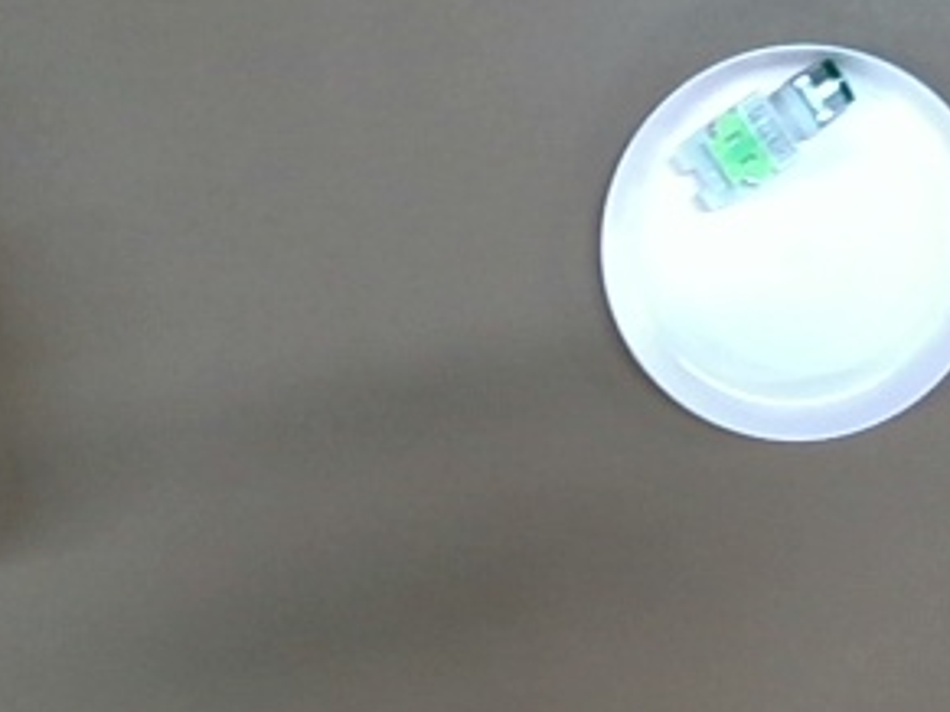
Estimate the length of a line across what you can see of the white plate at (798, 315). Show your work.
Real span ~ 18.3 cm
Edges: (799, 47), (799, 439)
Span in the image = 439 - 47 = 392 px
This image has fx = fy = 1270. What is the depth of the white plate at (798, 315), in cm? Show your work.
Depth = focal length * real span / span in the image = 1270 * 18.3 / 392 = 59.3 cm
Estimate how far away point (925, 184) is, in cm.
59.3
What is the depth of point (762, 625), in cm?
64.3
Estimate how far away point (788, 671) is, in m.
0.647
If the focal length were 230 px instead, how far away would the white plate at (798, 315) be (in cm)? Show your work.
Depth = focal length * real span / span in the image = 230 * 18.3 / 392 = 10.7 cm
